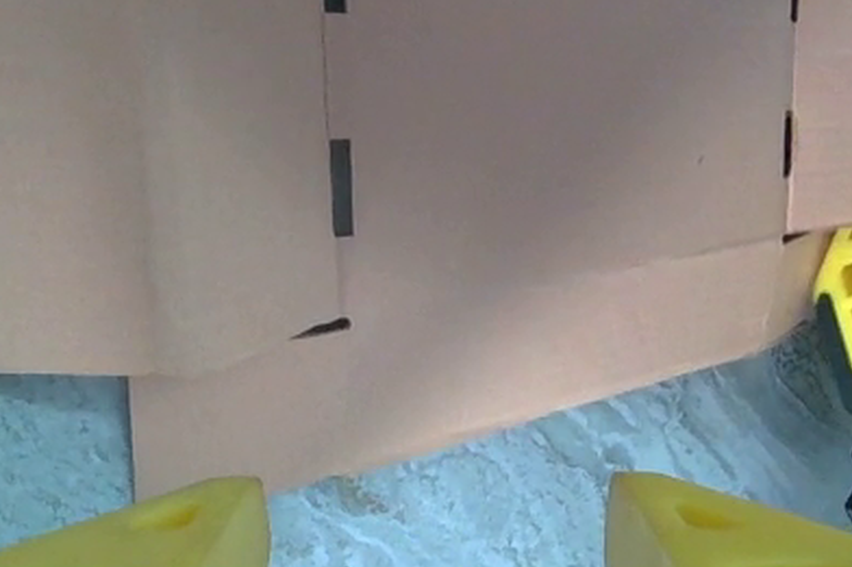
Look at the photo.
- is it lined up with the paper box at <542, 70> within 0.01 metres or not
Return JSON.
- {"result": false}
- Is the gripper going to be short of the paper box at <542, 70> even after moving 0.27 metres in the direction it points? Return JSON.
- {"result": false}
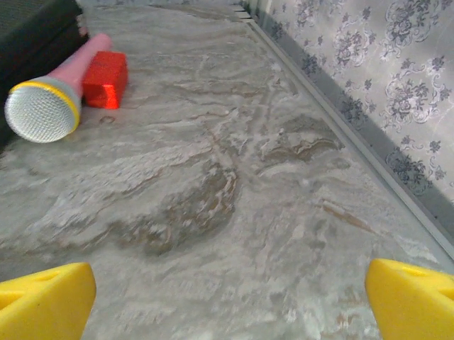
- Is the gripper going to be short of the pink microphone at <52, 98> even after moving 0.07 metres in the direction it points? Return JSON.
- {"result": true}
